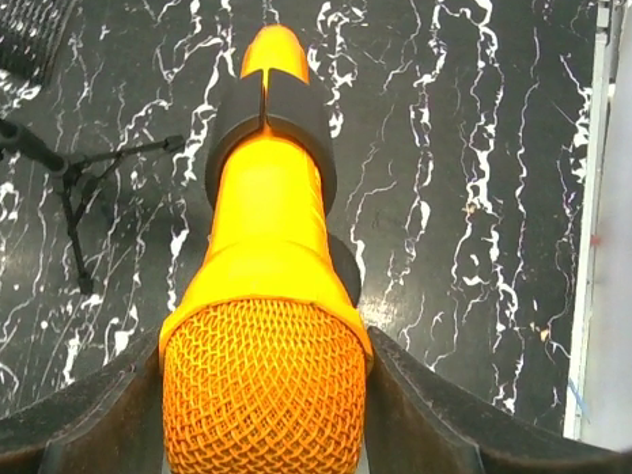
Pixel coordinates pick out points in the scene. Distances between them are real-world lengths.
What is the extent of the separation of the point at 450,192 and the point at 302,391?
459mm

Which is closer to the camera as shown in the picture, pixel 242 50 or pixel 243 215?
pixel 243 215

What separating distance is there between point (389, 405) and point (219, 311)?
4.0 cm

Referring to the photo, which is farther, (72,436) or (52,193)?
(52,193)

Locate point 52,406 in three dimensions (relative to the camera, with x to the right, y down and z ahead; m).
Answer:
(-0.044, 0.029, 0.084)

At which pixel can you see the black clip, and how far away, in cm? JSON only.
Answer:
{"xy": [272, 110], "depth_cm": 17.3}

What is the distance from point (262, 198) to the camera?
0.148m

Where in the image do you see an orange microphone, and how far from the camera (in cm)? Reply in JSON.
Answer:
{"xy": [265, 249], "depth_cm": 12.7}

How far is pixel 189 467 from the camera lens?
0.345 ft

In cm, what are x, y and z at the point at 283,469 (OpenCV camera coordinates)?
(-0.7, 4.6, 10.4)

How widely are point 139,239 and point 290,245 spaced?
0.425m

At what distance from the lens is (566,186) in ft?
1.779

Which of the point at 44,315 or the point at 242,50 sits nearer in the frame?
the point at 44,315

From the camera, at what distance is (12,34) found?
0.183m

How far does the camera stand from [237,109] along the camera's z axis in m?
0.180

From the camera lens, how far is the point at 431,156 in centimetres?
54.5

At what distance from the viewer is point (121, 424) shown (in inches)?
3.47

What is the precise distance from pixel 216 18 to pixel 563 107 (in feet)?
1.202

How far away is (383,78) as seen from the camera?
56.0 centimetres
